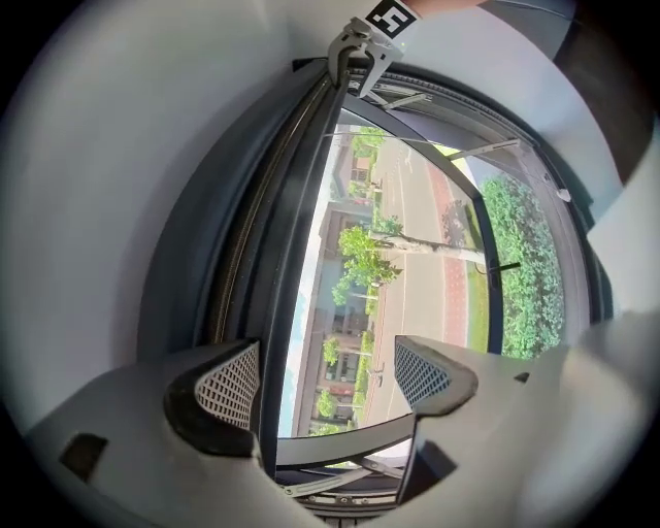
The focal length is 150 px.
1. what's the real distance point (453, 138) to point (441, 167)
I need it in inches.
They're about 4.7 inches apart.
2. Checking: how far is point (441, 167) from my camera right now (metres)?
Depth: 0.471 metres.
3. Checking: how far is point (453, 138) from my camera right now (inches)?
Somewhere near 15.1 inches.
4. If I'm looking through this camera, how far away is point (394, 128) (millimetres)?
395 millimetres.
